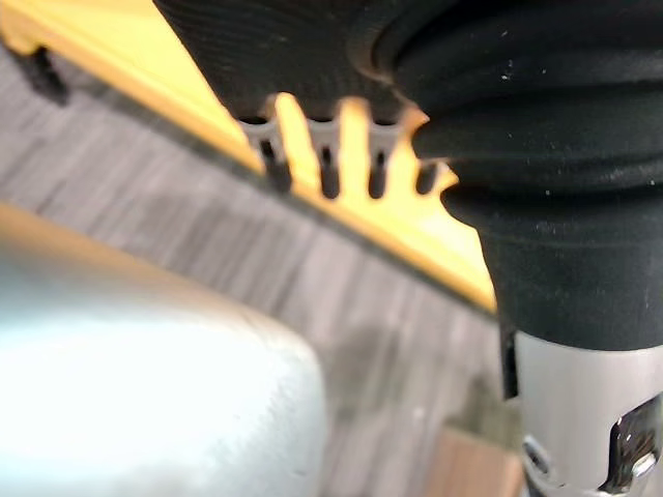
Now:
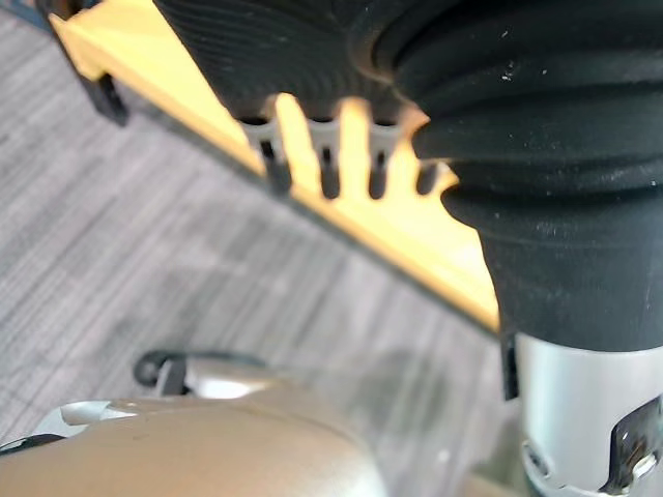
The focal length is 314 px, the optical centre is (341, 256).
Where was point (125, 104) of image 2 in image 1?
[64, 80]
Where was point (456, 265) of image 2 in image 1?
[421, 230]
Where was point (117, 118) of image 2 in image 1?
[57, 97]
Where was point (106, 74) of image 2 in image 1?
[41, 48]
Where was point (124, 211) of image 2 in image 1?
[75, 197]
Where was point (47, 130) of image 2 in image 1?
out of view
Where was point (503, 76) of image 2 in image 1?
on the gripper
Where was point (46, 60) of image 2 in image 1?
out of view
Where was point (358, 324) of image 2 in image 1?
[332, 297]
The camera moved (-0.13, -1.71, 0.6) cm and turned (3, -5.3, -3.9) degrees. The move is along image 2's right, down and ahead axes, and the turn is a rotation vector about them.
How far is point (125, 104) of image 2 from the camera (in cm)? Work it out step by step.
Match in image 1: (64, 80)
Lens distortion: small
With the camera's turn undone = (64, 80) rotated by (-3, 5.3, 3.9) degrees = (129, 97)
Shift in y = 97 − 104 = -7 px, too small to triangulate
Estimated depth ≈ 54.4 cm
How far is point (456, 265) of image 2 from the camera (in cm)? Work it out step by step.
Match in image 1: (421, 230)
Lens distortion: small
With the camera's turn undone = (421, 230) rotated by (-3, 5.3, 3.9) degrees = (454, 253)
Shift in y = 253 − 265 = -12 px
Pixels from centre = 253 − 256 = -3 px
Depth = (focal length × move down − pixels from centre × move ahead) ÷ shift = (314 × (-1.71) − (-3) × 0.6) ÷ (-12) = (-536.94 − (-1.8)) ÷ (-12) = -535.14 ÷ (-12) = 44.6 cm
